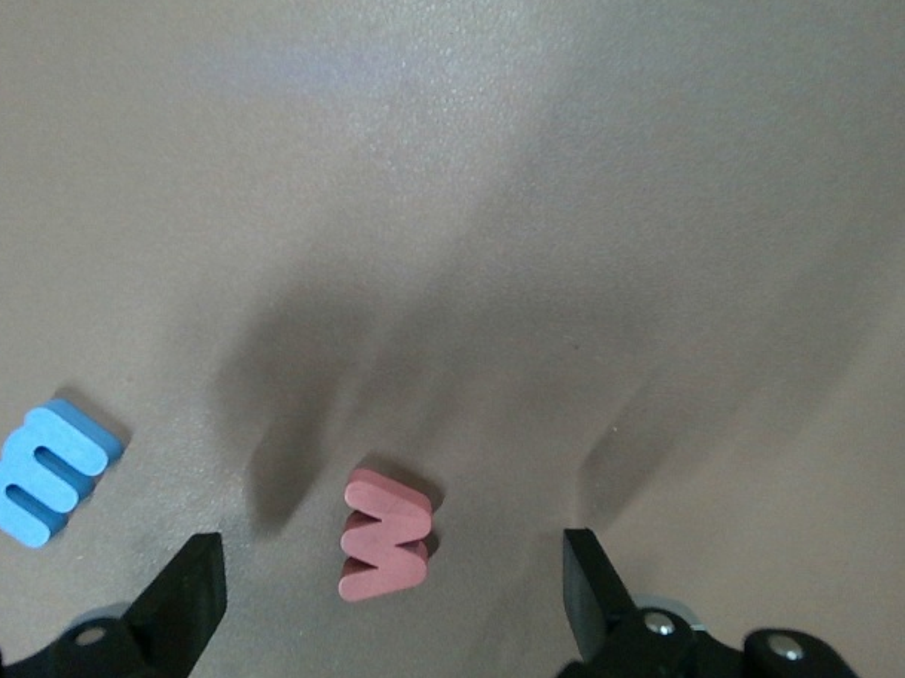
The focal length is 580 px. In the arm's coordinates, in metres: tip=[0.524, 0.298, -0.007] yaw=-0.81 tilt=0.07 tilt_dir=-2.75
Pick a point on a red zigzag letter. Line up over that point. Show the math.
Red zigzag letter: pixel (385, 534)
Where the gripper would land: (394, 538)
Error right in the picture ≈ -0.002 m
Error up in the picture ≈ 0.006 m
Picture right, in the arm's axes = (cos(yaw), sin(yaw)) = (cos(-0.81), sin(-0.81)) = (0.689, -0.724)
Picture up, in the arm's axes = (-sin(yaw), cos(yaw)) = (0.724, 0.689)
Move = error right × picture right + error up × picture up = -0.002 × (0.689, -0.724) + 0.006 × (0.724, 0.689) = (0.003, 0.006) m
Target = tip + move = (0.524, 0.298) + (0.003, 0.006) = (0.527, 0.304) m
Length of the move = √(0.003² + 0.006²) = 0.007 m
Lined up before moving (within 0.02 m)? 0.007 < 0.02, so yes
